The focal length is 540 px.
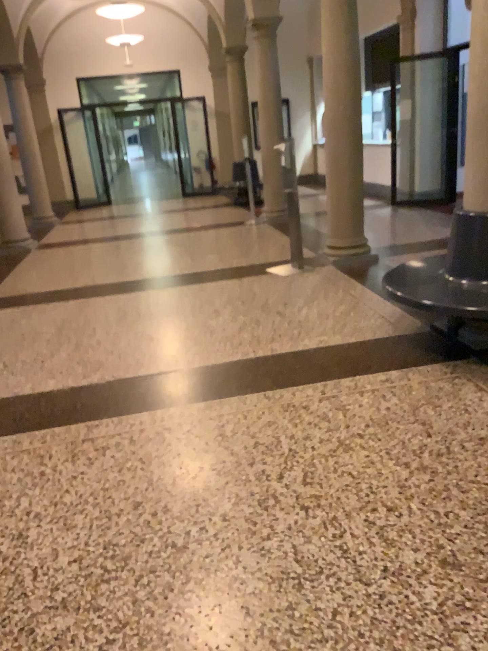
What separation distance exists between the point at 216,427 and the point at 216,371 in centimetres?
68

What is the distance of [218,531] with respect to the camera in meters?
2.10

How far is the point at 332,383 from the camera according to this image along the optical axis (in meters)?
3.18

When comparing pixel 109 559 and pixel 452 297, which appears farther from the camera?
pixel 452 297

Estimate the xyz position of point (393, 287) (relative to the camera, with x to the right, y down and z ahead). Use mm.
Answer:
(979, -201, 3520)

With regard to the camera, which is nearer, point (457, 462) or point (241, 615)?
point (241, 615)

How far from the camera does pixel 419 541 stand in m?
1.95

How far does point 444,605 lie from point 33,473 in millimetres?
1868

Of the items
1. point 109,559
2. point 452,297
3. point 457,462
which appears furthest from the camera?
point 452,297

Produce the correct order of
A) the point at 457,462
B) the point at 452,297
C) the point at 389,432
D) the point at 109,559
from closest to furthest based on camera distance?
1. the point at 109,559
2. the point at 457,462
3. the point at 389,432
4. the point at 452,297

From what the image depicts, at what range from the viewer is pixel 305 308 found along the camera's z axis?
448 centimetres

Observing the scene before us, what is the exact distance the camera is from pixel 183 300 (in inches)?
197

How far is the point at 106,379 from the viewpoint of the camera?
353 centimetres

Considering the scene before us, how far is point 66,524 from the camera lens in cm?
222

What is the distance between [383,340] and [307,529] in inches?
73.5

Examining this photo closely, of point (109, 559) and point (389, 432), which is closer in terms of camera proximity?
point (109, 559)

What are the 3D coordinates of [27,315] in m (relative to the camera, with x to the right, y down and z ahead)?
(-1.95, -0.03, 4.92)

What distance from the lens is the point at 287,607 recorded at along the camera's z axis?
68.7 inches

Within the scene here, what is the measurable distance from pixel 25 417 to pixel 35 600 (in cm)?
144

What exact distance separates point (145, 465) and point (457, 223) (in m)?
2.41

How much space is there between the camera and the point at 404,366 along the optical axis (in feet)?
10.9

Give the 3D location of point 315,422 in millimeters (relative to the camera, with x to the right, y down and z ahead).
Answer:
(372, 533, 2793)

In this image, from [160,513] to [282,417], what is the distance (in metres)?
0.89
